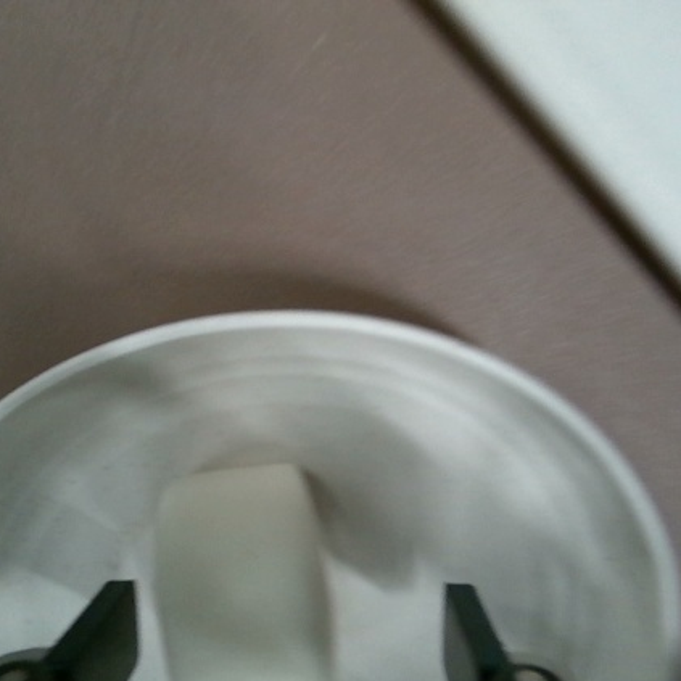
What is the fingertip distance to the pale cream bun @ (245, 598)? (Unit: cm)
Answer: 3.2
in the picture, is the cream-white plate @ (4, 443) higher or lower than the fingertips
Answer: higher
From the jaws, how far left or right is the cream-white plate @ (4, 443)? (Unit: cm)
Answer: 6.5 left
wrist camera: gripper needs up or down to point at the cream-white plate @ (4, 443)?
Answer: up
